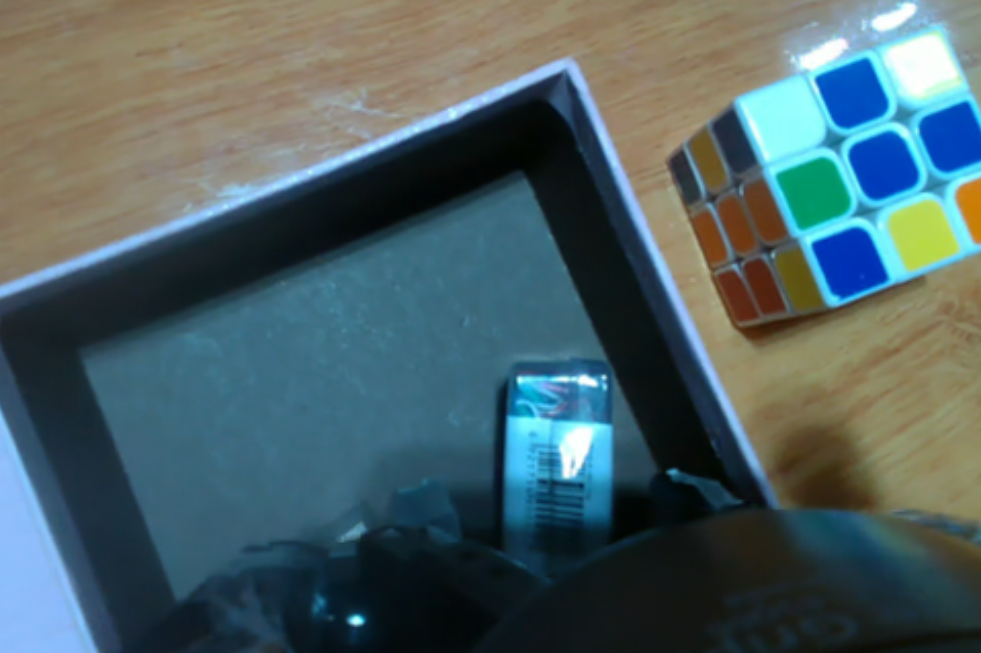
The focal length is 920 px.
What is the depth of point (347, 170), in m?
0.207
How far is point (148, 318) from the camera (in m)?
0.266
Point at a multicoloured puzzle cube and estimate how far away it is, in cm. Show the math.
Location: (842, 179)
Opposite edges: (801, 74), (886, 287)
Span in the image = √((886 - 801)² + (287 - 74)²) = 229 px
Actual span ≈ 5.4 cm
Depth = focal length · actual span / span in the image = 920 · 5.4 / 229 = 21.7 cm
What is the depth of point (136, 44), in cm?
27.9
